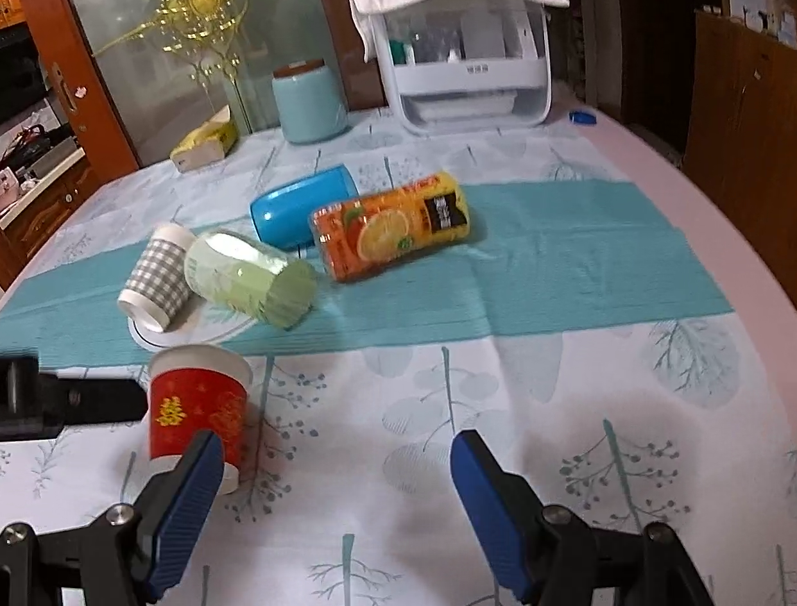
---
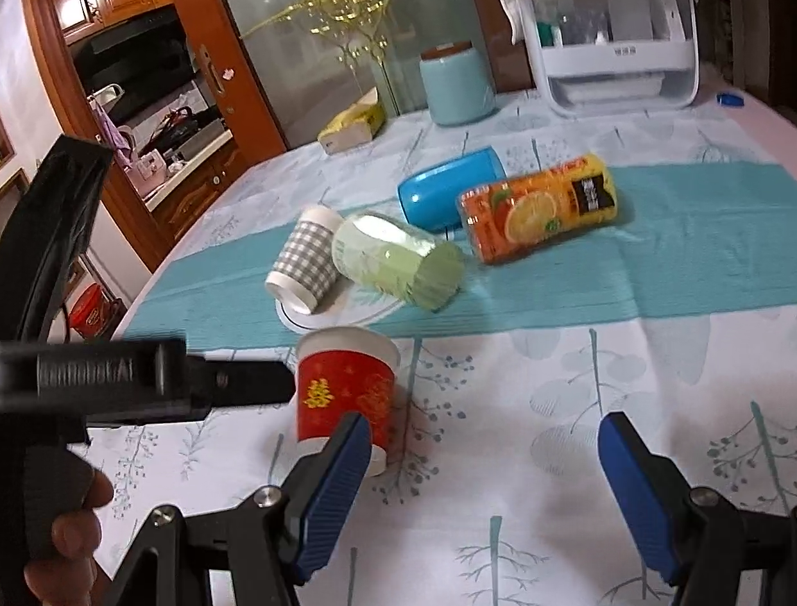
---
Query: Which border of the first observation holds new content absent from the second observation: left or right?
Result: right
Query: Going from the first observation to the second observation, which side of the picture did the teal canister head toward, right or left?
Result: right
